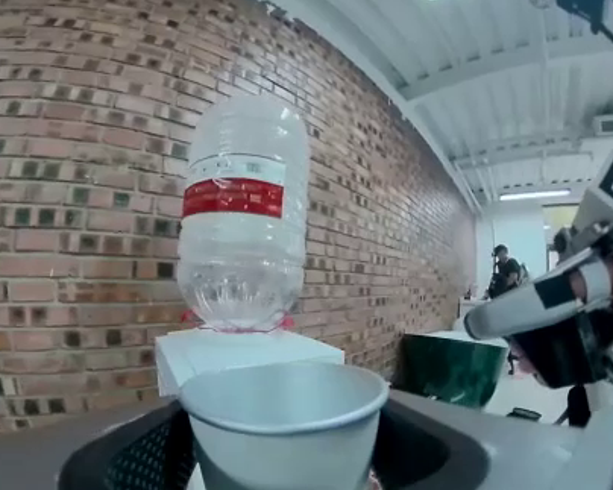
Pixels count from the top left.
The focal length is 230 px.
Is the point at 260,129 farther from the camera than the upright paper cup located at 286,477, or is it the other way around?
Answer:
The point at 260,129
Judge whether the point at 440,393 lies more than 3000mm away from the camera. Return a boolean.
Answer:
False
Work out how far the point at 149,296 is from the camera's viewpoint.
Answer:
521mm
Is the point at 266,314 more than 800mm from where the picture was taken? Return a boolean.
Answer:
False
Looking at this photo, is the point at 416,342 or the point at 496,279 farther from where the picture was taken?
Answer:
The point at 496,279
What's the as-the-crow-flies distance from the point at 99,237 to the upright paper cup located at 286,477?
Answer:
664mm
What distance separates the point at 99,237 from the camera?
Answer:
457mm
